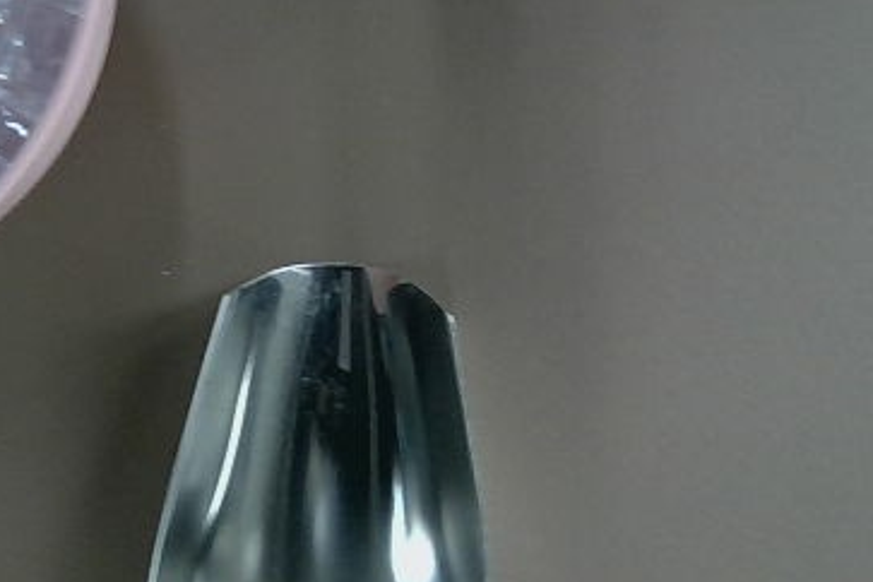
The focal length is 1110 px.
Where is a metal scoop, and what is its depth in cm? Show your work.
Location: (321, 575)
Edge pixels: (152, 569), (484, 569)
Span in pixels = 484 - 152 = 332 px
Real span ≈ 9.5 cm
Depth = focal length · real span / span in pixels = 1110 · 9.5 / 332 = 31.8 cm
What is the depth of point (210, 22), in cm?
35.3
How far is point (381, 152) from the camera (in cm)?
34.8
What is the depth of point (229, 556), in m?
0.325
